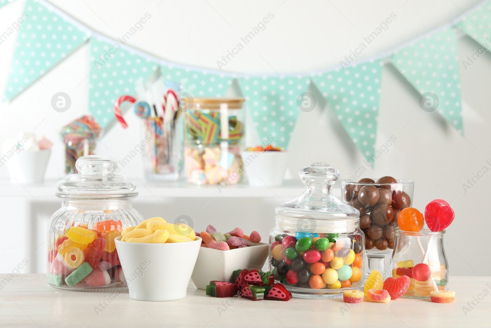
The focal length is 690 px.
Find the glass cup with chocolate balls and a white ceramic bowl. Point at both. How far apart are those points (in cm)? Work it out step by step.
Glass cup with chocolate balls: pixel (378, 214), depth ≈ 93.6 cm
White ceramic bowl: pixel (157, 268), depth ≈ 85.0 cm
Difference across the image ≈ 29.2 cm
Depth difference = 93.6 − 85.0 = 8.6 cm
Straight-line distance = √(difference across the image² + depth difference²) = √(29.2² + 8.6²) = 30.4 cm
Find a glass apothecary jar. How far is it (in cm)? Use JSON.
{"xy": [90, 227], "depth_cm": 90.6}
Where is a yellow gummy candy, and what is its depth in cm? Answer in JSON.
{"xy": [152, 237], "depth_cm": 84.4}
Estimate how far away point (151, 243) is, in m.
0.84
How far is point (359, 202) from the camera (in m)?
0.94
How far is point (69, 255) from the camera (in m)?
0.89
